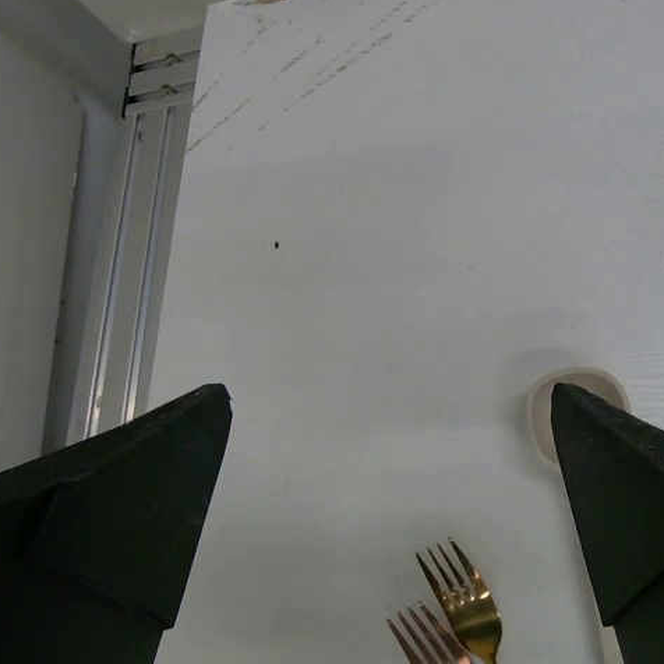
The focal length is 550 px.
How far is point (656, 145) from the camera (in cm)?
28.6
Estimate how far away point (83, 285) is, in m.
0.48
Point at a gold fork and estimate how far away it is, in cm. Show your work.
Pixel: (466, 601)
Opposite edges: (446, 613), (488, 592)
Apparent size = √((488 − 446)² + (613 − 592)²) = 47 px
Physical size ≈ 2.3 cm
Distance = focal length × physical size / apparent size = 550 × 2.3 / 47 = 26.9 cm
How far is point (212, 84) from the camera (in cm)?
39.1
